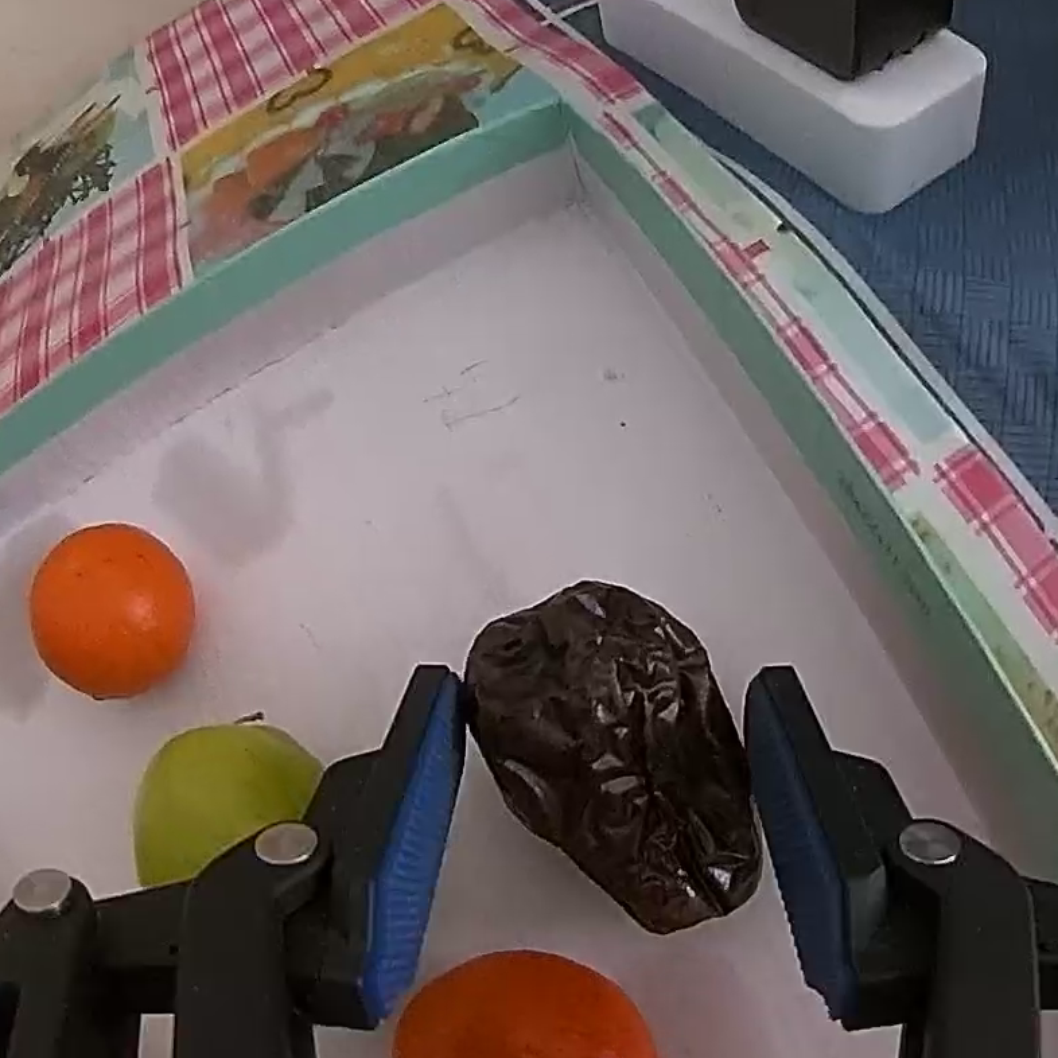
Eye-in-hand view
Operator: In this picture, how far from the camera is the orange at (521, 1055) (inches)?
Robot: 3.4 in
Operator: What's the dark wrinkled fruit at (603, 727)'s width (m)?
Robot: 0.034 m
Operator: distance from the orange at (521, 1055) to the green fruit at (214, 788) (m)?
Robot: 0.057 m
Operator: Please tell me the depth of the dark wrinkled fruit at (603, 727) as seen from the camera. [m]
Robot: 0.105 m
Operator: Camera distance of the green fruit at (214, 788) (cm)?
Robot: 10.6 cm
